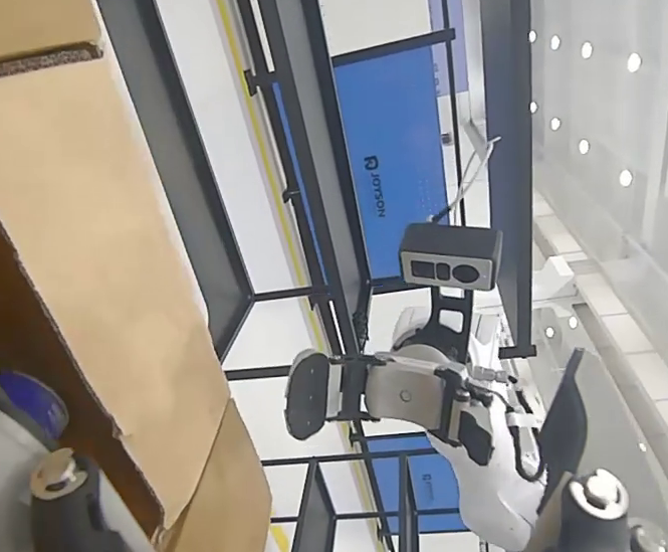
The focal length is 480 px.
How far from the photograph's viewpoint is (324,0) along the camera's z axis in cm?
274.2

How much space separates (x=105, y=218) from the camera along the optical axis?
0.782ft

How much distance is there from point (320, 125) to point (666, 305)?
6.061 metres

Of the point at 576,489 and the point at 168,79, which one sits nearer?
the point at 576,489

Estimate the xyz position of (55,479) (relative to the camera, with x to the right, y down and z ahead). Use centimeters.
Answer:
(-4.9, 3.5, 8.0)

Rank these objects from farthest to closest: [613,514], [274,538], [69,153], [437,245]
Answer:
[274,538], [437,245], [69,153], [613,514]

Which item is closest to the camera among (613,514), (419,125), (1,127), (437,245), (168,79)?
(613,514)

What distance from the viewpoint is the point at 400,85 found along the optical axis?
9.456 ft

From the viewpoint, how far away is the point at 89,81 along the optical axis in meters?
0.240

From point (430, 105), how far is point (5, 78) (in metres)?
2.967

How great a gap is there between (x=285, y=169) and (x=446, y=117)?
3.480ft

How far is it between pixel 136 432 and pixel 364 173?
3.018 m

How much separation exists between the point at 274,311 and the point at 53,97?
254.3 cm

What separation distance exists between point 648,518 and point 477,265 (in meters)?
0.249

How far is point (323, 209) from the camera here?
33.37 inches

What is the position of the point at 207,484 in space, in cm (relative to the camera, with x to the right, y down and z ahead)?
(-8.1, 13.2, 29.3)

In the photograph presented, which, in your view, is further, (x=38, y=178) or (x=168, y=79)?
(x=168, y=79)

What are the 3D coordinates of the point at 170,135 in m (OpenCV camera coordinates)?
(-0.355, -0.303, 1.081)

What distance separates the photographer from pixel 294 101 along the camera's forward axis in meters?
0.768

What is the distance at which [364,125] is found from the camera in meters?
3.004

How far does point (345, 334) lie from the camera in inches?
37.66

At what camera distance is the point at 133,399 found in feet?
0.766

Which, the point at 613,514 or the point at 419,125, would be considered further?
the point at 419,125
